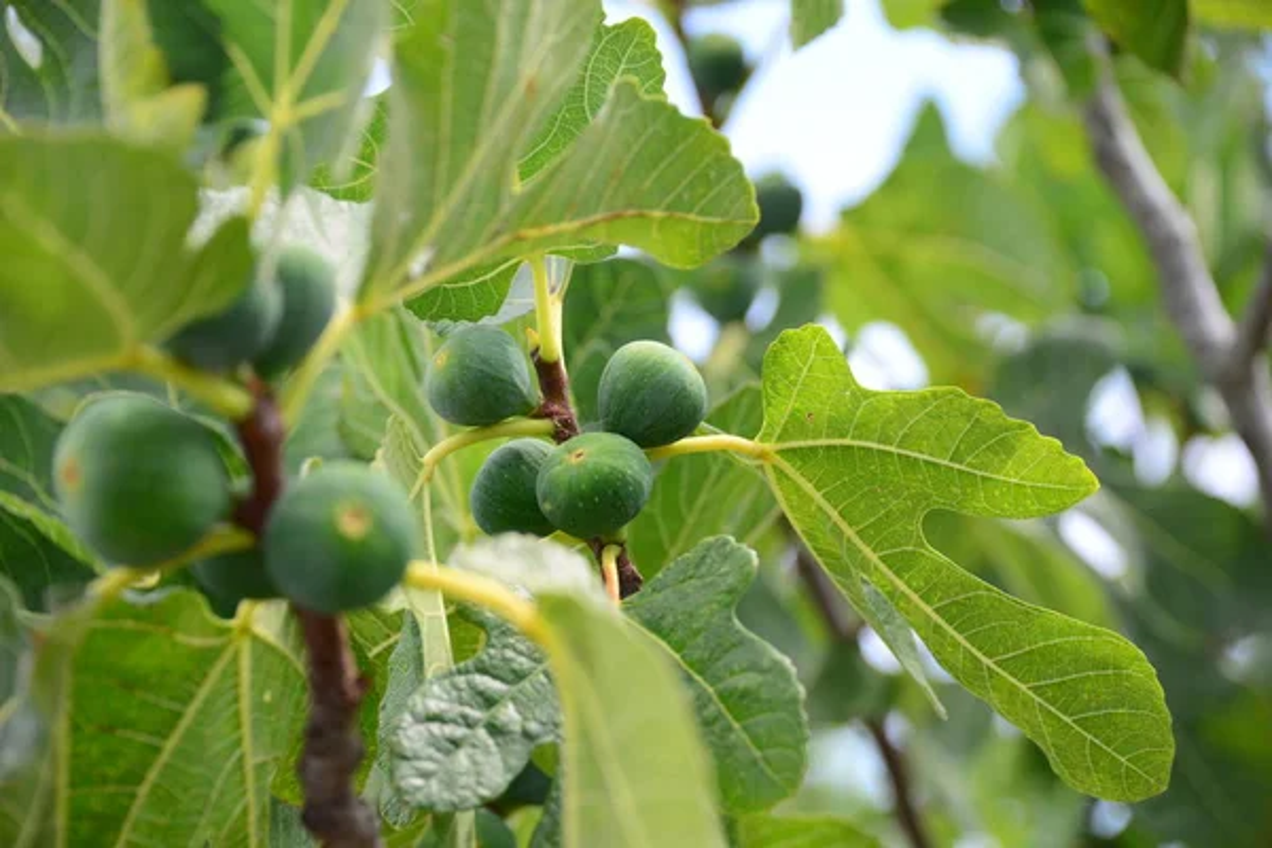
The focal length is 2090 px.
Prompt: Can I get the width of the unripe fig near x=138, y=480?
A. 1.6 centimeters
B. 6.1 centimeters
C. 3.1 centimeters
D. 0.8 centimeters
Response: C. 3.1 centimeters

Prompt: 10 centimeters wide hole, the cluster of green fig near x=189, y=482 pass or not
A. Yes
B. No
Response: A. Yes

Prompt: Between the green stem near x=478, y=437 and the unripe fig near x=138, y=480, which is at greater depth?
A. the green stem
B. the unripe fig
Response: A. the green stem

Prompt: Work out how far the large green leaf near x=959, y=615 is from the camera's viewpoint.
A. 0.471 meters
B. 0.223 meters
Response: A. 0.471 meters

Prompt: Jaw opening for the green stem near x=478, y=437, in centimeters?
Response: 0.3 centimeters

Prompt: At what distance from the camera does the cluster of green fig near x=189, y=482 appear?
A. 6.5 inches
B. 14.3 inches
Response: B. 14.3 inches

